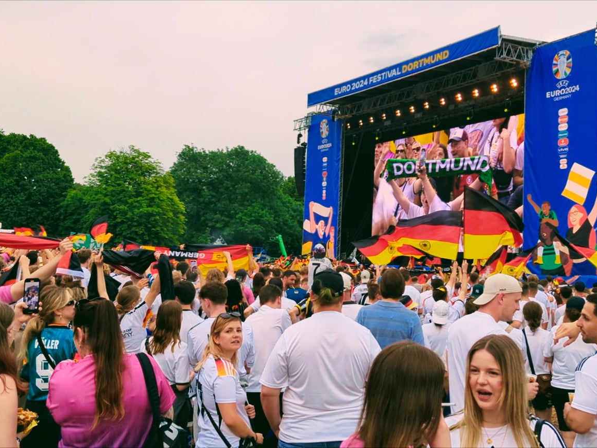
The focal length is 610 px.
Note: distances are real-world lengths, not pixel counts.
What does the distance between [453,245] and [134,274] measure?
5896 mm

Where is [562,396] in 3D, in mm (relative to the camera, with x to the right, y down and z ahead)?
(2846, 1866, 6591)

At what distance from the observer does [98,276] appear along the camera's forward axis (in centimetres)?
612

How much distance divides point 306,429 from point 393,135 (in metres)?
25.6

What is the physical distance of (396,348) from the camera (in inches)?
88.9

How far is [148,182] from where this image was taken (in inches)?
1910

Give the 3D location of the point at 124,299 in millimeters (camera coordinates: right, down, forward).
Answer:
(-1765, 765, 6151)

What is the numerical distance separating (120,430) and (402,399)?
1.57 meters

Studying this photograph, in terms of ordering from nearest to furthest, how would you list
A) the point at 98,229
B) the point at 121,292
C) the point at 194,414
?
the point at 194,414
the point at 121,292
the point at 98,229

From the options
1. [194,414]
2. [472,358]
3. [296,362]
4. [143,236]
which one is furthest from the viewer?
[143,236]

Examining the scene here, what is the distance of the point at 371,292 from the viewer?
702cm

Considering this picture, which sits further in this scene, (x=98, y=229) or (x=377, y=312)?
(x=98, y=229)

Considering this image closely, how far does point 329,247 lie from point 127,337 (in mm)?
21965

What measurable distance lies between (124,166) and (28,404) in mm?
45951

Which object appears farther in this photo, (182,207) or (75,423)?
(182,207)

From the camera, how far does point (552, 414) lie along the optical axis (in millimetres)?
9304

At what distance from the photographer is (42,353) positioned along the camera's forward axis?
4198mm

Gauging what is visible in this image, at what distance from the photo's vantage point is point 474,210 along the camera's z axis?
37.5 ft

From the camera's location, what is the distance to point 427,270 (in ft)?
89.5

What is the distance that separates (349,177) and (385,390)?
91.2ft

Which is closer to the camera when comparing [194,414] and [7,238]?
[194,414]

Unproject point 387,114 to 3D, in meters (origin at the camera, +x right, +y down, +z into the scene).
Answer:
(4.09, -5.02, 28.03)

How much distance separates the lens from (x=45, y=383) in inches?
164
